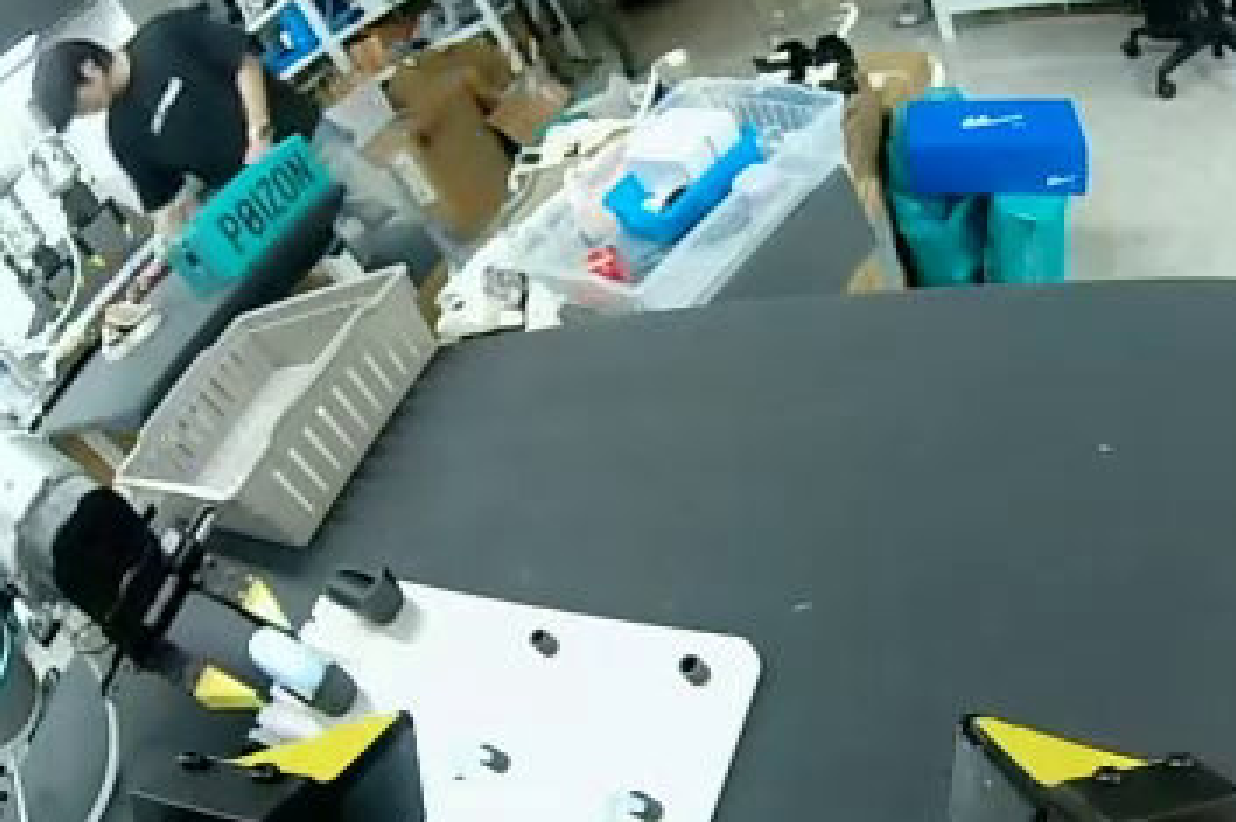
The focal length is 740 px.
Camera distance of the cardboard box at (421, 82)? About 275cm.
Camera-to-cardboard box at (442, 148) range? Its depth is about 267cm.
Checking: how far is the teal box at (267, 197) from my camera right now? It's roughly 131cm from the lens.
